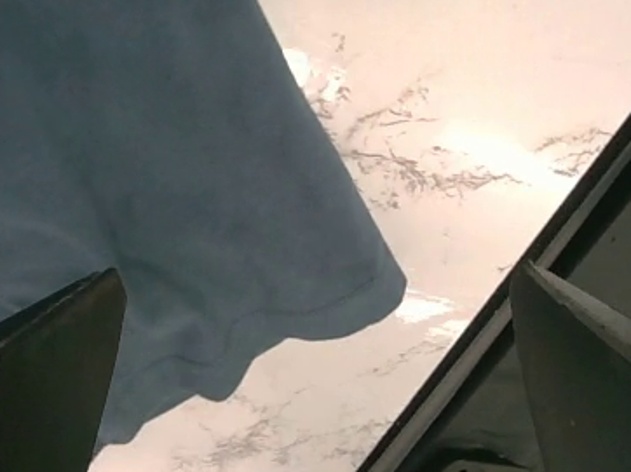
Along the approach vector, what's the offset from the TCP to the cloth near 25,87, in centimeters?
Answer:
7.3 centimetres
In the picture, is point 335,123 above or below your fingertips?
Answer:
above
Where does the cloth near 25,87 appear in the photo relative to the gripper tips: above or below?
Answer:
above
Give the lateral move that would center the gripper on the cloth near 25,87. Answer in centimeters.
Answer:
left 8.6 centimetres
